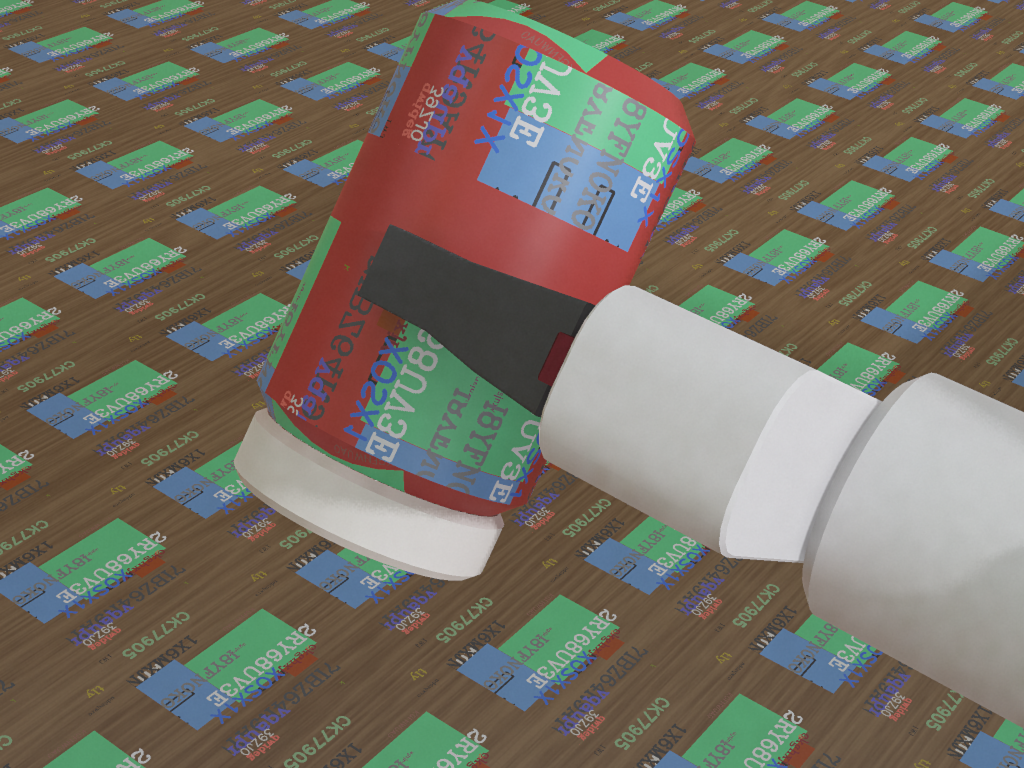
Tell me how far into the scene the spot at pixel (134, 596) sits, measured from the camera.

135 cm

Tell me how far into the scene the jar at (487, 187) sits, measured from the camera.

30 cm

Tell me how far into the scene the spot at pixel (931, 584) sits, measured from the camera.

26 cm

Tell me how far into the scene the spot at pixel (766, 571) sits, measured from the camera.

142 cm

Tell me how far into the scene the spot at pixel (149, 534) sits, measured from the camera.

141 cm

Tell me how far into the scene the spot at pixel (998, 419) sits, measured from the camera.

27 cm

distance camera the spot at pixel (365, 590)

137 cm

